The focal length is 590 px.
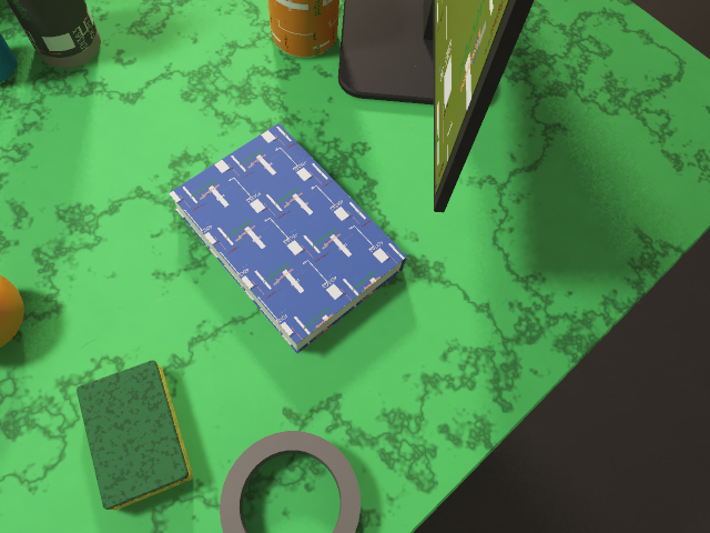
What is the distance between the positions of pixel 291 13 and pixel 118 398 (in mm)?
395

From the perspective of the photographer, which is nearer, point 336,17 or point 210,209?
point 210,209

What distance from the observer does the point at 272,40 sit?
2.138 feet

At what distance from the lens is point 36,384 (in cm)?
48.7

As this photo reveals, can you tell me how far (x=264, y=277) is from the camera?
50.7cm

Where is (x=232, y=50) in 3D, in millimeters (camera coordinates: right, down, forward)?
(-133, -235, 642)

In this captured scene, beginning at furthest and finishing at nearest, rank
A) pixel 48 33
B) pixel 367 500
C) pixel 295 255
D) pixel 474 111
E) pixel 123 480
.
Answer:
pixel 48 33, pixel 295 255, pixel 367 500, pixel 123 480, pixel 474 111

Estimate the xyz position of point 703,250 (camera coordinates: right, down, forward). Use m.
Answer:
(0.795, -0.037, 1.346)

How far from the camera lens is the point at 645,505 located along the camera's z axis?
1.11 m

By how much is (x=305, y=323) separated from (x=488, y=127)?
298mm

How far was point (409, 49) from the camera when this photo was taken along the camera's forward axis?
0.65 m

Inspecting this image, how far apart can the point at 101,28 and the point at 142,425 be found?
0.44 meters

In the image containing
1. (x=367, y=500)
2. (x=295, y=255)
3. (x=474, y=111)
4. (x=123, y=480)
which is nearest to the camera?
(x=474, y=111)

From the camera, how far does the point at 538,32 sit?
68.4 centimetres

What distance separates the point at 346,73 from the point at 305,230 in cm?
20.2

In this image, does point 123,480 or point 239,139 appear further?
point 239,139

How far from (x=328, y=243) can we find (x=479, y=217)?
15.9cm

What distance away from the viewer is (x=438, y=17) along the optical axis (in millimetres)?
485

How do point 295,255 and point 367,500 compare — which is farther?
point 295,255

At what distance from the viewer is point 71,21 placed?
0.58 m

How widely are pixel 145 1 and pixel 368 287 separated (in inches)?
16.82

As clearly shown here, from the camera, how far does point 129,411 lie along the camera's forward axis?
46.0cm

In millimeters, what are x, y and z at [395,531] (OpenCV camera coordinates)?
(32, 207, 461)
